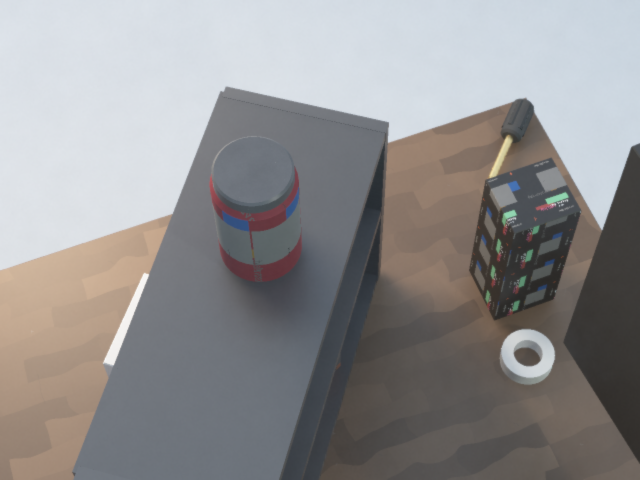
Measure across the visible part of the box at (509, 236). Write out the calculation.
True span ≈ 10.2 cm
Opposite edges: (476, 230), (569, 247)
Apparent span = √((569 - 476)² + (247 - 230)²) = 95 px
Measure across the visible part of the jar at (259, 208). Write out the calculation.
True span ≈ 7.1 cm
Opposite edges: (214, 215), (299, 202)
Apparent span = √((299 - 214)² + (215 - 202)²) = 86 px
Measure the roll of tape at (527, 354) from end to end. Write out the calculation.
True span ≈ 6.1 cm
Opposite edges: (518, 382), (535, 331)
Apparent span = √((535 - 518)² + (382 - 331)²) = 54 px
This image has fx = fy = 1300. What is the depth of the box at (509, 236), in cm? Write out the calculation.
Distance from the camera = focal length · true span / apparent span = 1300 · 10.2 / 95 = 139.6 cm
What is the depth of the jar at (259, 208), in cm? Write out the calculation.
Distance from the camera = focal length · true span / apparent span = 1300 · 7.1 / 86 = 107.3 cm
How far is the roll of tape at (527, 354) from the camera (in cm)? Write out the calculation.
Distance from the camera = focal length · true span / apparent span = 1300 · 6.1 / 54 = 146.9 cm
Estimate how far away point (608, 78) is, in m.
2.50
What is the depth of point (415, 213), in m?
1.53
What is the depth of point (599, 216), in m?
2.35
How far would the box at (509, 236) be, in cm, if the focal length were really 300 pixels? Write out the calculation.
Distance from the camera = focal length · true span / apparent span = 300 · 10.2 / 95 = 32.2 cm
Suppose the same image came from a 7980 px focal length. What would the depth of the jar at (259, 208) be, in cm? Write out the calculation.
Distance from the camera = focal length · true span / apparent span = 7980 · 7.1 / 86 = 658.8 cm
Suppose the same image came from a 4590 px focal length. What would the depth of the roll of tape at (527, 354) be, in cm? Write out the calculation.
Distance from the camera = focal length · true span / apparent span = 4590 · 6.1 / 54 = 518.5 cm
